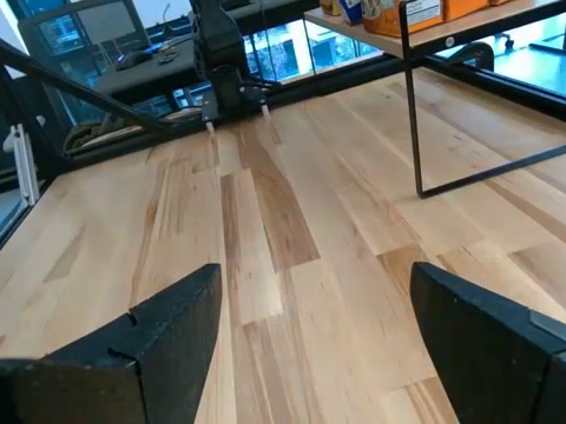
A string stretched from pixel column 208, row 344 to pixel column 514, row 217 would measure 32.2 cm.
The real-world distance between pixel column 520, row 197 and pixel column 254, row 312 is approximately 26.1 cm.
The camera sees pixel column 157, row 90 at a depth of 103.5 cm.
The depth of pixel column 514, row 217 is 32.7 cm.
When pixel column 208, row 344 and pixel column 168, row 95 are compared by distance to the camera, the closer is pixel column 208, row 344.
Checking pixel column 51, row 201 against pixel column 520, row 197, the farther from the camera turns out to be pixel column 51, row 201.
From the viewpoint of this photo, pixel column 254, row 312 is 31.2 cm away.
